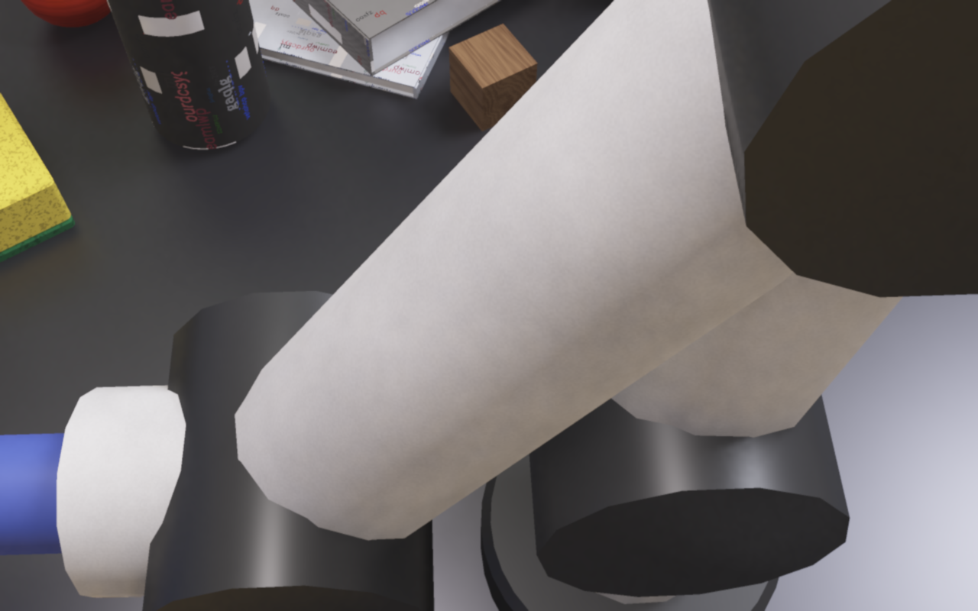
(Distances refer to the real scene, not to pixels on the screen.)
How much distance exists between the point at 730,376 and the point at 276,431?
134 millimetres

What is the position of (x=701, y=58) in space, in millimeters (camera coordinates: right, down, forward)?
(40, -47, 213)

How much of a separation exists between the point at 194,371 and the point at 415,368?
12.2 cm

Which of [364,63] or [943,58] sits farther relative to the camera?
[364,63]

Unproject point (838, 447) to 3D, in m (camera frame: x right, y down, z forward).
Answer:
(0.159, 0.065, 0.515)

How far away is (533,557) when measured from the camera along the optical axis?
0.451 metres

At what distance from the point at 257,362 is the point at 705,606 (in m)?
0.201

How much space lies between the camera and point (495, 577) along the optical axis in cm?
45.0

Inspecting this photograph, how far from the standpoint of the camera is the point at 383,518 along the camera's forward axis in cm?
33.5

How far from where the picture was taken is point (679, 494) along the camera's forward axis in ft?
1.008

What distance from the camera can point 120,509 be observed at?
1.184ft

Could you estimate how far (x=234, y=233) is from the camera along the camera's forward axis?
1.892ft

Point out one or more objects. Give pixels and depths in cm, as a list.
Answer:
- cube (490, 75): 59.0 cm

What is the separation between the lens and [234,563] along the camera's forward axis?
1.095ft

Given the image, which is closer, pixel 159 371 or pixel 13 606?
pixel 13 606

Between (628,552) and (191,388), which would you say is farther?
(191,388)

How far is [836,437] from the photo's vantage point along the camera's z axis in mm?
518

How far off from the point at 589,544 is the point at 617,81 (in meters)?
0.160
